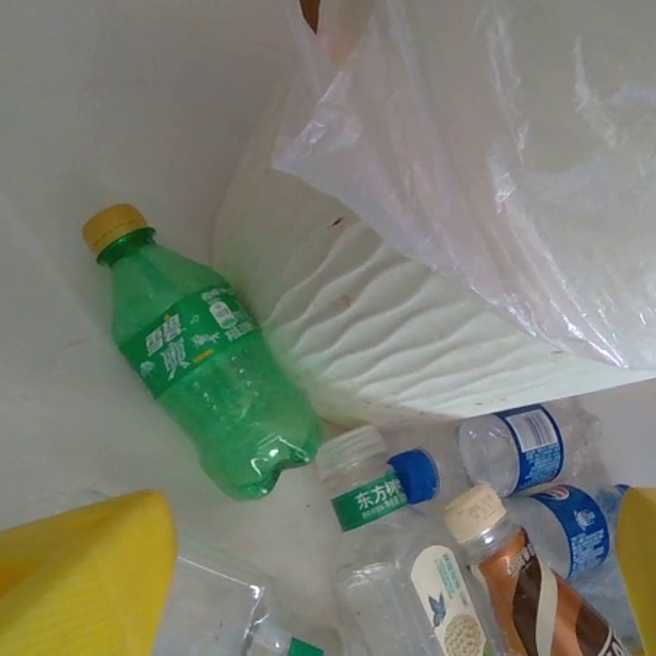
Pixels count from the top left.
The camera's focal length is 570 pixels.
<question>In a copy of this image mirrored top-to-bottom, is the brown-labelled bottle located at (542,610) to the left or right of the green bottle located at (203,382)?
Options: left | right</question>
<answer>right</answer>
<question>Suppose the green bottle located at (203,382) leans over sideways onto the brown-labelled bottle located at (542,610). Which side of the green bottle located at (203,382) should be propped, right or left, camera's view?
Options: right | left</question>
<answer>right</answer>
